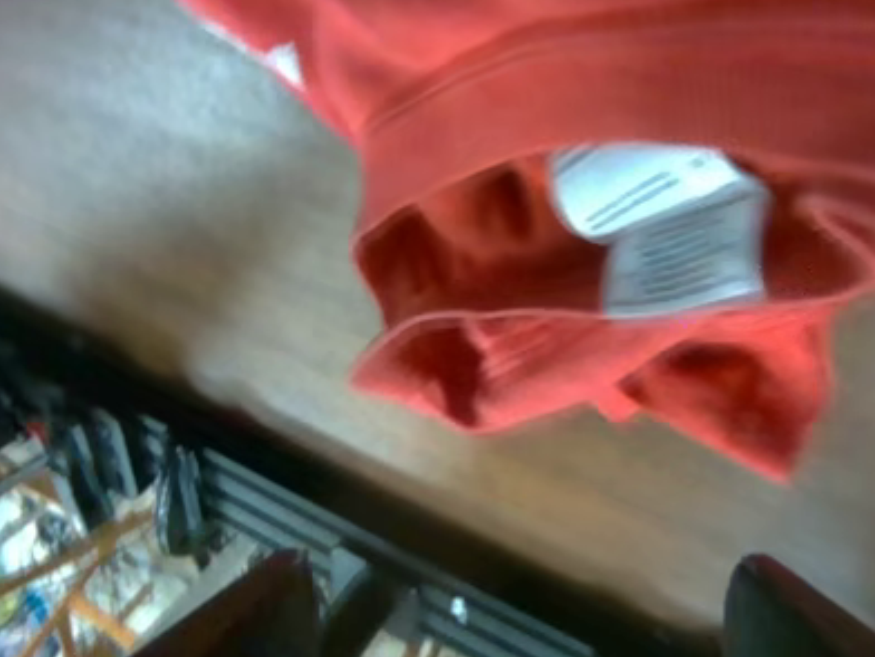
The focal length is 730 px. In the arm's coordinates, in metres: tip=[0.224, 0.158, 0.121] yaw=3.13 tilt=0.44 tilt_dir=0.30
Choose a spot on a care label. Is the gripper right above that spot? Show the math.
Care label: pixel (623, 182)
Spot straight below the gripper: (662, 328)
Error right in the image ~ -0.013 m
Error up in the image ~ 0.026 m
Image right, in the arm's axes = (cos(yaw), sin(yaw)) = (cos(3.13), sin(3.13)) = (-1.000, 0.012)
Image up, in the arm's axes = (-sin(yaw), cos(yaw)) = (-0.012, -1.000)
Move = error right * image right + error up * image up = -0.013 * (-1.000, 0.012) + 0.026 * (-0.012, -1.000) = (0.013, -0.026) m
Goal = tip + move = (0.224, 0.158) + (0.013, -0.026) = (0.237, 0.132) m
Length of the move = sqrt(0.013**2 + (-0.026)**2) = 0.029 m
Lined up (within 0.02 m)? 0.029 >= 0.02, so no
